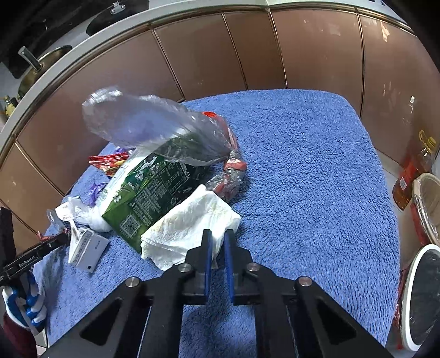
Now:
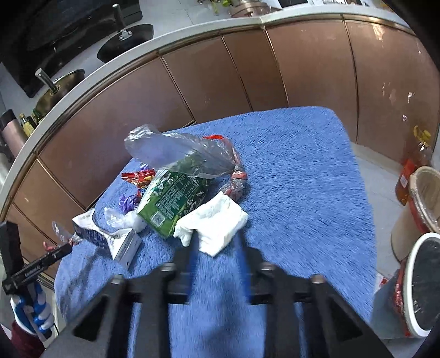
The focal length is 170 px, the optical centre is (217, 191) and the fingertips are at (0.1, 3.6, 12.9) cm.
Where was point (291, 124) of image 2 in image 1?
[299, 106]
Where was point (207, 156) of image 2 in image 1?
[195, 133]
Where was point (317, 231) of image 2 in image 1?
[340, 251]
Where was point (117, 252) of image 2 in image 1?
[72, 256]
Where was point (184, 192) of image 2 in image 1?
[169, 187]
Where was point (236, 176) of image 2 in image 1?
[232, 165]
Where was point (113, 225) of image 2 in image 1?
[78, 220]
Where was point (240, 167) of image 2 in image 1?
[237, 153]
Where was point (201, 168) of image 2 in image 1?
[185, 149]
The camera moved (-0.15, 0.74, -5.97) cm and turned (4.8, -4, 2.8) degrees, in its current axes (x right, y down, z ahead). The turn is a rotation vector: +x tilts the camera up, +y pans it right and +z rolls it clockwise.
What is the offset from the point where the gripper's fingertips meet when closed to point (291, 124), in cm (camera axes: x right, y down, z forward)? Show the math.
In image 1: (299, 106)
Lens distortion: too large to triangulate
Depth by eye ≈ 28.1 cm
Right of the camera ≈ 14.0 cm
Down from the camera ≈ -12.7 cm
From the fingertips = (right, down, depth) - fingertips = (14.0, -12.7, 28.1) - (0.1, 3.6, 12.9) = (13.9, -16.3, 15.2) cm
Would closing now pinch that exact spot? no
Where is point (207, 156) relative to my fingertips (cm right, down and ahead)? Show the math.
In image 1: (195, 133)
Lens distortion: small
With the camera's turn undone = (195, 133) rotated by (-4.8, 4, -2.8) degrees = (205, 150)
Disparity in y = 150 - 156 = -6 px, too small to triangulate
Depth by eye ≈ 18.7 cm
Right of the camera = (x - centre x) · depth / focal length = (207 - 217) · 18.7 / 170 = -1.1 cm
Down from the camera = (y - centre y) · depth / focal length = (156 - 191) · 18.7 / 170 = -3.9 cm
From the fingertips = (right, down, depth) - fingertips = (-1.1, -3.9, 18.7) - (0.1, 3.6, 12.9) = (-1.2, -7.5, 5.8) cm
Would closing now pinch that exact spot? no
